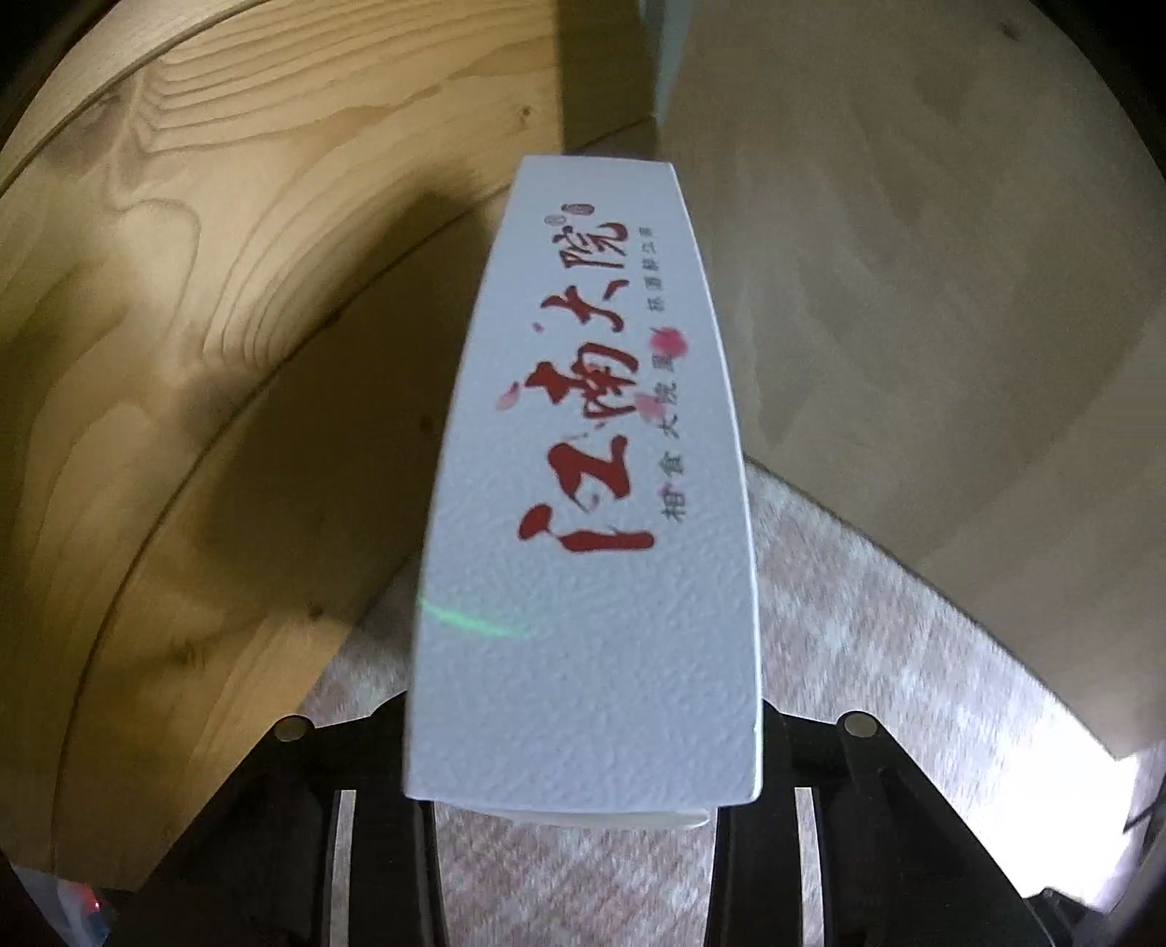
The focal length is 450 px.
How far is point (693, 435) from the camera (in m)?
0.068
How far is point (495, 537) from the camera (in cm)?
6.1
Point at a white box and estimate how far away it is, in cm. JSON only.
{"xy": [589, 666], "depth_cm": 5.3}
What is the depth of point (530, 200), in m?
0.096
